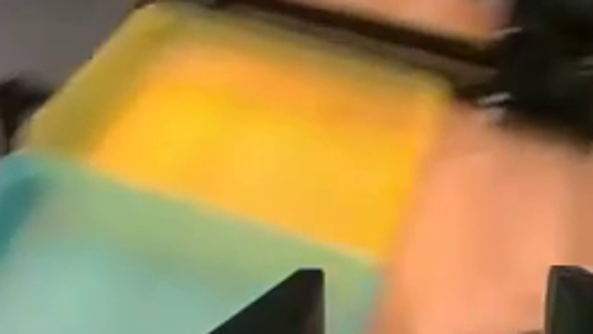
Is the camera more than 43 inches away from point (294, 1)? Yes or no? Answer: No.
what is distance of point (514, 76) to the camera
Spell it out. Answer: Twenty-five inches.
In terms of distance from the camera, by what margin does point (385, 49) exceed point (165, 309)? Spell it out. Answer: Eight inches.
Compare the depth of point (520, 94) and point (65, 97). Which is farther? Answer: Point (520, 94).
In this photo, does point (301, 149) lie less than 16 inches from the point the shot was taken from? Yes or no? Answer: No.
